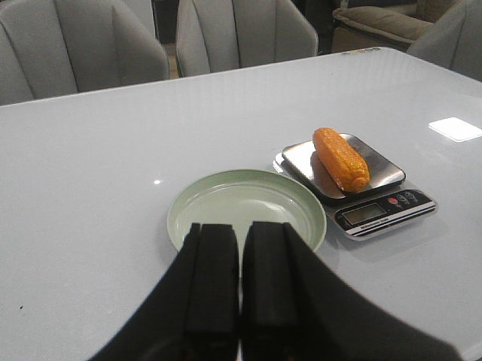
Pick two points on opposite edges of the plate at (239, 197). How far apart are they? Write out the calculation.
Physical size ≈ 19.8 cm
Edge pixels: (169, 212), (324, 212)
Apparent size = 324 - 169 = 155 px
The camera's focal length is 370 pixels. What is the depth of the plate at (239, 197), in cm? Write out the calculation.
Depth = focal length · physical size / apparent size = 370 · 19.8 / 155 = 47.3 cm
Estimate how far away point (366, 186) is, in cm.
50.0
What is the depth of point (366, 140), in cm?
67.4
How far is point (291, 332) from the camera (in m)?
0.077
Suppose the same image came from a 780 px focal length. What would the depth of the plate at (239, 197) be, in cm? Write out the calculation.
Depth = focal length · physical size / apparent size = 780 · 19.8 / 155 = 99.6 cm
